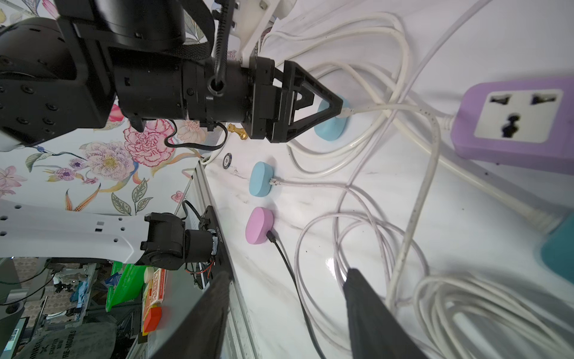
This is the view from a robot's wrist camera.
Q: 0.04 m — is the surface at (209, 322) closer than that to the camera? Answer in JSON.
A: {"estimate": false}
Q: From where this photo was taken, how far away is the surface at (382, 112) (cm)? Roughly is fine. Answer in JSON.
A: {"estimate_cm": 23}
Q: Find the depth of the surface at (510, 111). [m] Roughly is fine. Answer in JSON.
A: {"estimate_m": 0.14}
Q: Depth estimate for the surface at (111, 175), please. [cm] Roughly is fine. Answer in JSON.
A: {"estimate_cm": 60}
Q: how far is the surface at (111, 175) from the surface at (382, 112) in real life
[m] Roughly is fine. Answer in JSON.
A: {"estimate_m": 0.72}
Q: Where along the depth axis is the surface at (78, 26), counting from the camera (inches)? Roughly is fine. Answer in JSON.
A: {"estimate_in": 5}
